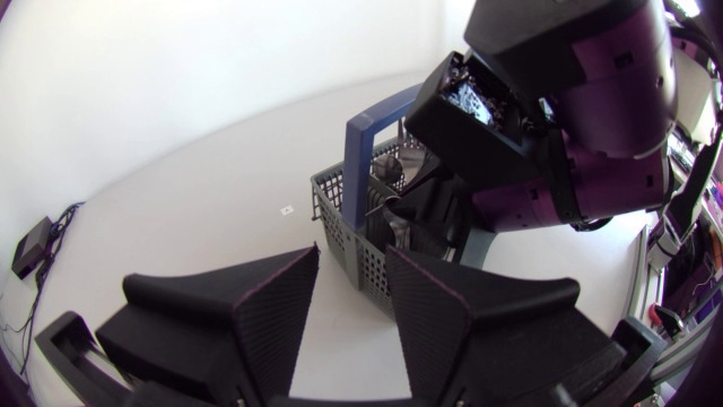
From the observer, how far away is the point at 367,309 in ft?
0.866

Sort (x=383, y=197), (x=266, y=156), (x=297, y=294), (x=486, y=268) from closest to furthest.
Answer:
(x=297, y=294) < (x=383, y=197) < (x=486, y=268) < (x=266, y=156)

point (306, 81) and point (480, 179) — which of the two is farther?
point (306, 81)

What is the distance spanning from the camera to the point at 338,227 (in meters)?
0.234

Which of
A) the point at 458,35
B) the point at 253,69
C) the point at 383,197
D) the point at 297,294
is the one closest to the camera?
the point at 297,294

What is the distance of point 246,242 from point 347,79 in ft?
2.001

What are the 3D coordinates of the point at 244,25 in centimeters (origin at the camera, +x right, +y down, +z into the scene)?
(-26.1, -39.1, 50.2)

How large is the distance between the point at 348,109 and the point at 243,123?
278 mm

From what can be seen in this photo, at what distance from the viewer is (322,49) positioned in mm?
659

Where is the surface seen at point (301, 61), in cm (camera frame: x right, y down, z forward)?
(-13.9, -34.2, 64.7)

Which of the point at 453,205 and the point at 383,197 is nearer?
the point at 453,205

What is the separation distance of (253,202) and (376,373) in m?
0.312

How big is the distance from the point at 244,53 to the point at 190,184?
35.0 cm

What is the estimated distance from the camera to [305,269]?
9.6 centimetres

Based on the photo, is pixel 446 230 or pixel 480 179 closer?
pixel 480 179

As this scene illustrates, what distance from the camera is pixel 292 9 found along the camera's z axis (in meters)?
0.543

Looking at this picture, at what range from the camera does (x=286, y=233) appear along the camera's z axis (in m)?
0.351

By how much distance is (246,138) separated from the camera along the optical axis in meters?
0.558

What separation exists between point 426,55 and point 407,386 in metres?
1.027

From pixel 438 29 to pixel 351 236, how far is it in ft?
3.240

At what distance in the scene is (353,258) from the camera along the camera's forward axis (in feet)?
0.759

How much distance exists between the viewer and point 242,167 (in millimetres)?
473

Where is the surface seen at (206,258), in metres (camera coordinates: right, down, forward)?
(-0.209, 0.107, 0.318)
